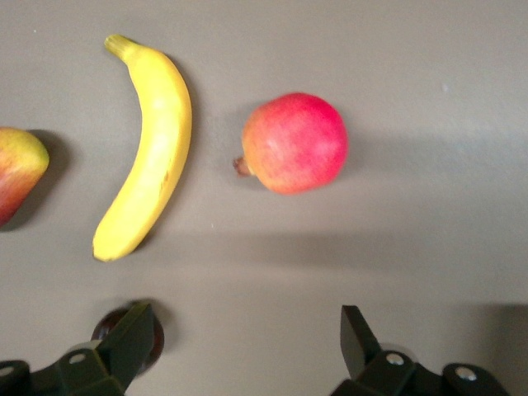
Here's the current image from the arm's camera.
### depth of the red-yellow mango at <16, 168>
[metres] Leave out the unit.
0.252

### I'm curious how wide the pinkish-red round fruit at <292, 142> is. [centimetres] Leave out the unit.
7.5

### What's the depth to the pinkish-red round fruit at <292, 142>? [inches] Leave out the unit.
8.2

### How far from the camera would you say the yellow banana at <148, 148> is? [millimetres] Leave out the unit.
247

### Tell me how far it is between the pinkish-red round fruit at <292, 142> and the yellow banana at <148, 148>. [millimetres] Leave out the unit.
115

